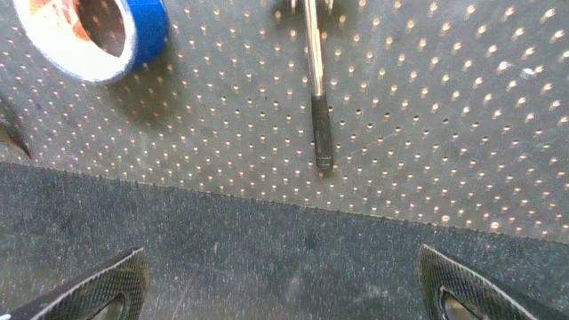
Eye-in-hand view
need distance pixel <340, 239> to pixel <276, 73>
Report lengths in inches. Digits only. Answer: 7.2
From this vantage point, how far off is pixel <253, 31>? Report lengths in inches. Digits only. Answer: 9.4
i need the depth for the tape roll
Report lengths in inches. Digits only. Answer "NOT_FOUND" if you can't see it. Answer: 10.4
